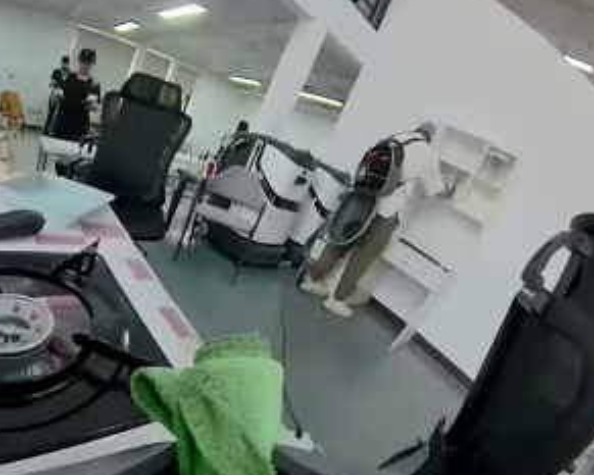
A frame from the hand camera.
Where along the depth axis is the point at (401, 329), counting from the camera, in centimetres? It's roughly 287.0 cm from the lens.
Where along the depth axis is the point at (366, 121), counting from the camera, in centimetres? It's roughly 331.9 cm from the lens.
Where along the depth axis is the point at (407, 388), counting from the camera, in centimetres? It's roughly 202.0 cm from the lens.
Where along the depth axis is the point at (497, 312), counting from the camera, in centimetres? It's roughly 240.7 cm from the lens.
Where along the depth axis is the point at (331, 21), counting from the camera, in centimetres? It's roughly 296.9 cm from the lens.
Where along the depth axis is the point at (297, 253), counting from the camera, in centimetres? It's roughly 306.1 cm from the lens.
